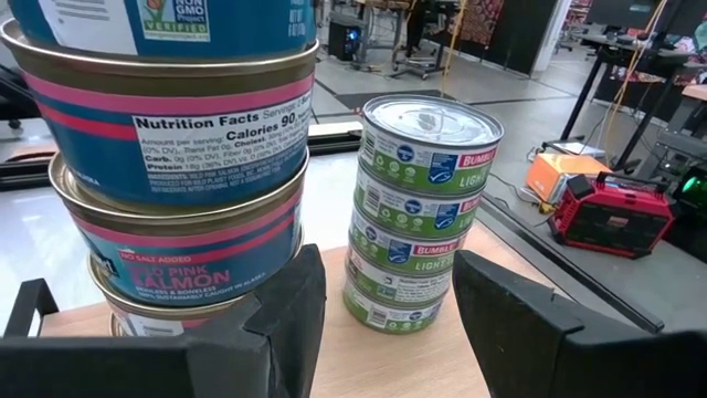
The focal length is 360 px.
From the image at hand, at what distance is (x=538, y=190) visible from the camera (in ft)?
8.464

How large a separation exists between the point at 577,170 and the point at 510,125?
1470 millimetres

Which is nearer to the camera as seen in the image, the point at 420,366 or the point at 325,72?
the point at 420,366

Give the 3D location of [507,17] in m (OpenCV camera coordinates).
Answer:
(2.376, -2.923, 5.612)

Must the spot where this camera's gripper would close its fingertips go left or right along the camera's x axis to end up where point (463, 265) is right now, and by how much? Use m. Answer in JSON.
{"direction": "right", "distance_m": 0.019}

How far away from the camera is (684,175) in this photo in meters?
2.283

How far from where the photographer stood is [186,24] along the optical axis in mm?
78

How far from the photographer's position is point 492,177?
2753mm

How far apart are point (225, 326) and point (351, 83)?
461.9cm

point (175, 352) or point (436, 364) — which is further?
point (436, 364)

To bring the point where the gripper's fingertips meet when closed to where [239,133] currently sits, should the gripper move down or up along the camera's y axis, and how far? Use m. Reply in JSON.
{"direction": "up", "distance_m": 0.037}

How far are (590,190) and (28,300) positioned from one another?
2.267 metres

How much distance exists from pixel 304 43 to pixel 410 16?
18.533 feet

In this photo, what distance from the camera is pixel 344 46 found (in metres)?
5.244

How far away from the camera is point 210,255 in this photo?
11.4 centimetres

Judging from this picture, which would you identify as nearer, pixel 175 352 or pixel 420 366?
pixel 175 352

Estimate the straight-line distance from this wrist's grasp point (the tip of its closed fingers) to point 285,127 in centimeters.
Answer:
5.3

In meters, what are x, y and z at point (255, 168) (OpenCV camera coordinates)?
(-0.031, -0.010, 0.108)

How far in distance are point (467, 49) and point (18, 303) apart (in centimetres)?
703.8

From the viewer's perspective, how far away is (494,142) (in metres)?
0.198

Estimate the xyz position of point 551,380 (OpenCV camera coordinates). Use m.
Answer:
(0.034, 0.032, 0.062)

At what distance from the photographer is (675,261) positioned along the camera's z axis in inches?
82.58

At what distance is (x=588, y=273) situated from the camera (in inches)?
72.70

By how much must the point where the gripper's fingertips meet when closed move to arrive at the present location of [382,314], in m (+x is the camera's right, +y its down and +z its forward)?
(0.008, 0.065, 0.152)

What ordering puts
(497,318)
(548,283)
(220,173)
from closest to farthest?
(497,318) < (220,173) < (548,283)

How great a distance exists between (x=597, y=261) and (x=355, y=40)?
4.402m

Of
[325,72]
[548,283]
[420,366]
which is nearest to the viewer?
[420,366]
